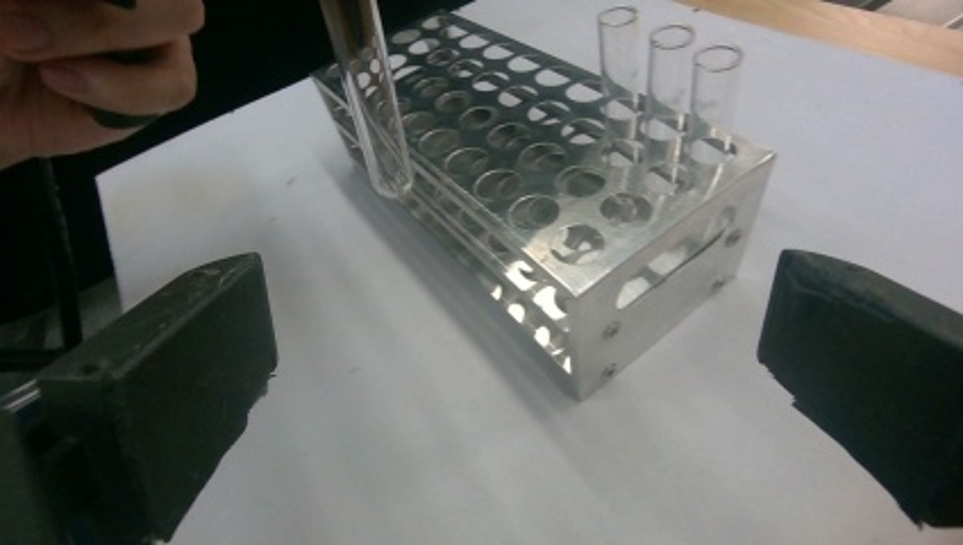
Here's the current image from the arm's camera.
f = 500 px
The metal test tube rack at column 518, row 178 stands 7 cm high.
